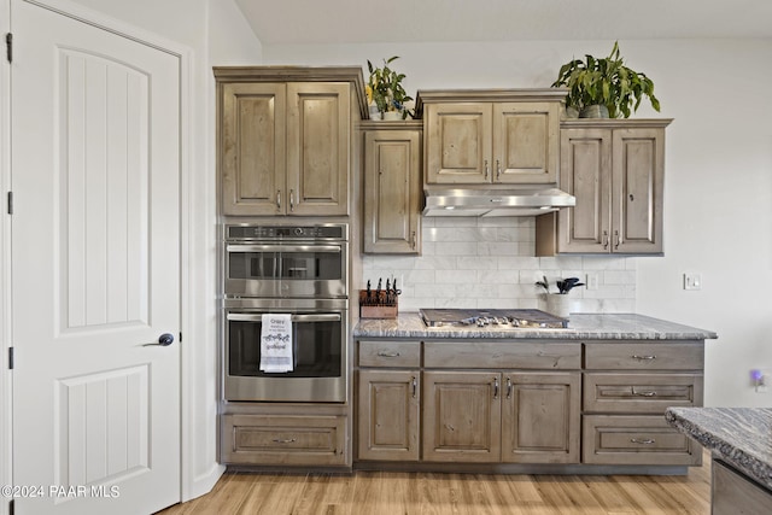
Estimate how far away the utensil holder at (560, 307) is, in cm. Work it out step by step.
Opposite edges: (545, 305), (572, 305)
Real size ≈ 18.9 cm
Apparent size = 572 - 545 = 27 px
Focal length ≈ 400 px
Depth = focal length × real size / apparent size = 400 × 18.9 / 27 = 280.0 cm
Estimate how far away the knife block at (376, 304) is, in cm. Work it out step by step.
Opposite edges: (359, 304), (398, 304)
Real size ≈ 27.3 cm
Apparent size = 398 - 359 = 39 px
Depth = focal length × real size / apparent size = 400 × 27.3 / 39 = 280.0 cm
